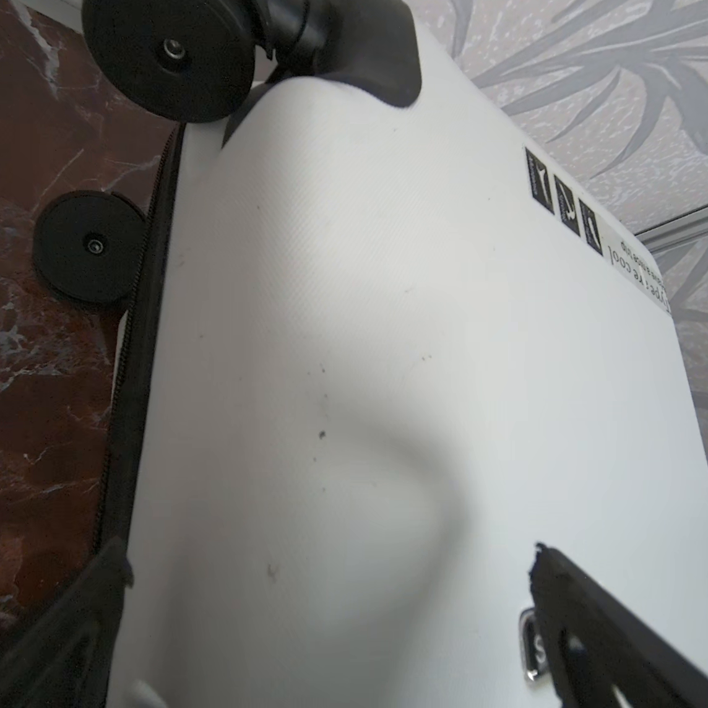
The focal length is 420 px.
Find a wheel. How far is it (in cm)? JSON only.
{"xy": [166, 18], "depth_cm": 11.7}
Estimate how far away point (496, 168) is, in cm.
17.8
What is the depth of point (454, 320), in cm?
13.1
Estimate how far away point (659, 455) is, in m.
0.20
